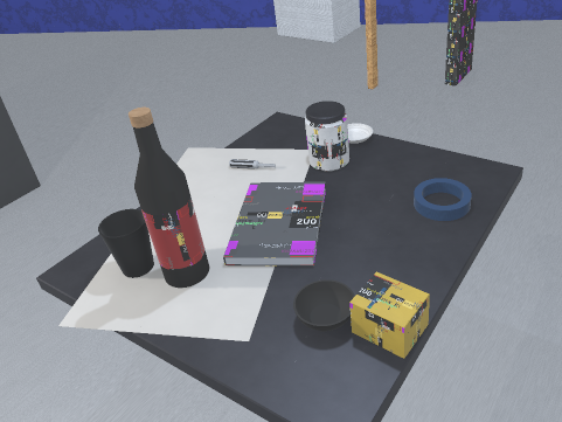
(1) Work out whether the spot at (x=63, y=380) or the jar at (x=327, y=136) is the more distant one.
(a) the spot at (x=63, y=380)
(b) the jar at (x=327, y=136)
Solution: a
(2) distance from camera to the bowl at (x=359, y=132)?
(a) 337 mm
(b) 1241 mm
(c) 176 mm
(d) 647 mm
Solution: b
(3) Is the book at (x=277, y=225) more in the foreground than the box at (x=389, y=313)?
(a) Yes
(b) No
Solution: b
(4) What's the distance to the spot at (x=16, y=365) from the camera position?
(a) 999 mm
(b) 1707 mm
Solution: b
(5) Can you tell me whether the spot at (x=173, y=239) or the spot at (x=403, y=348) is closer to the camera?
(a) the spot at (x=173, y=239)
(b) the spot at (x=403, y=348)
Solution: b
